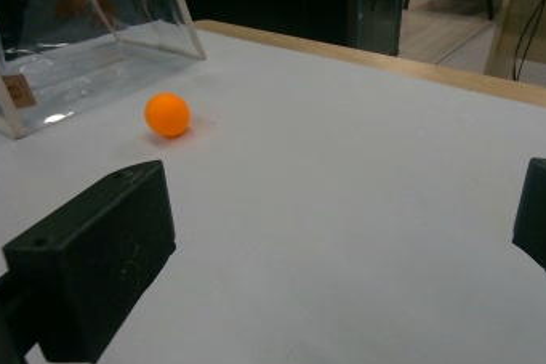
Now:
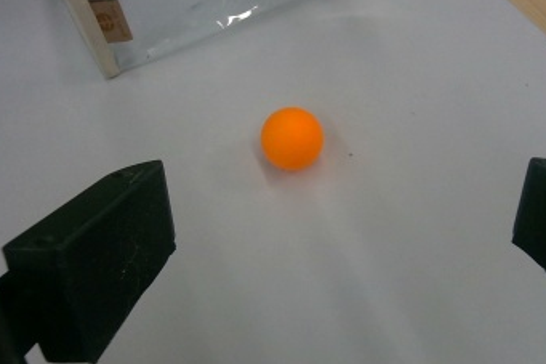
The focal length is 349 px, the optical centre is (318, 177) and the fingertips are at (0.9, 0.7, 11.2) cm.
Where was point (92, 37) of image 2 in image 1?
[3, 104]
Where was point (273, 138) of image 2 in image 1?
[151, 110]
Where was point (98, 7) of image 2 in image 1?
[9, 81]
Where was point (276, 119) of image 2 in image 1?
[152, 100]
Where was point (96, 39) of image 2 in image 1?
[7, 105]
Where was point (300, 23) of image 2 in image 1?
[164, 85]
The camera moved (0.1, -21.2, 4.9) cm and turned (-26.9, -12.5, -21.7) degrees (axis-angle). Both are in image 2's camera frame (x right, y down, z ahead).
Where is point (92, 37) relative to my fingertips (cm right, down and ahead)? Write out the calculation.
Match in image 1: (3, 104)
Lens distortion: small
Without the rotation = (3, 104) rotated by (26.9, 12.5, 21.7) degrees = (132, -195)
Shift in y = -195 - 37 = -232 px
Pixels from centre = -195 - 177 = -372 px
Depth = (focal length * move down - pixels from centre * move ahead) / shift = (349 * (-21.2) - (-372) * 4.9) / (-232) = (-7398.8 - (-1822.8)) / (-232) = -5576 / (-232) = 24.0 cm
Right of the camera ≈ -15.7 cm
Down from the camera ≈ -9.8 cm
From the fingertips = (right, down, depth) - fingertips = (-15.7, -9.8, 24.0) - (0.9, 0.7, 11.2) = (-16.6, -10.5, 12.8) cm
Is that point where the fingertips would close? no
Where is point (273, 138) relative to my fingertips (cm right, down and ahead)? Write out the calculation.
Match in image 1: (151, 110)
Lens distortion: small
Without the rotation = (151, 110) rotated by (26.9, 12.5, 21.7) degrees = (282, -136)
Shift in y = -136 - 138 = -274 px
Pixels from centre = -136 - 177 = -313 px
Depth = (focal length * move down - pixels from centre * move ahead) / shift = (349 * (-21.2) - (-313) * 4.9) / (-274) = (-7398.8 - (-1533.7)) / (-274) = -5865.1 / (-274) = 21.4 cm
Right of the camera = (x - centre x) * depth / focal length = (273 - 318) * 21.4 / 349 = -2.8 cm
Down from the camera = (y - centre y) * depth / focal length = (138 - 177) * 21.4 / 349 = -2.4 cm
From the fingertips = (right, down, depth) - fingertips = (-2.8, -2.4, 21.4) - (0.9, 0.7, 11.2) = (-3.7, -3.1, 10.2) cm
Is that point where the fingertips would close? no
